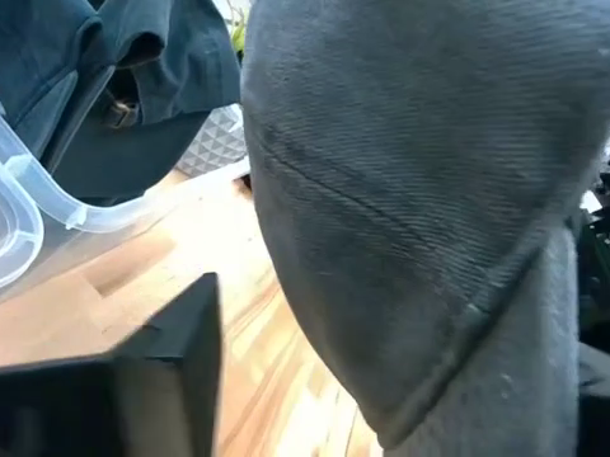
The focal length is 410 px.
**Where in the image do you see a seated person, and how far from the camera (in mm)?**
There isn't a seated person in this view.

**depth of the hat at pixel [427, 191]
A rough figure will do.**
About 78 mm.

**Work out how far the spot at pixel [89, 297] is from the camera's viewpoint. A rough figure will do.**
About 375 mm.

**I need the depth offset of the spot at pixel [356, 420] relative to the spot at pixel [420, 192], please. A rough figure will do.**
About 489 mm.

